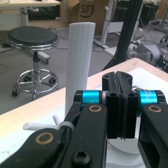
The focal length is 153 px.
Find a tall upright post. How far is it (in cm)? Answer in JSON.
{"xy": [79, 63], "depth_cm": 13.2}
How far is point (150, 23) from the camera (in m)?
4.175
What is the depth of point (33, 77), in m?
1.311
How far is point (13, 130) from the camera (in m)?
0.310
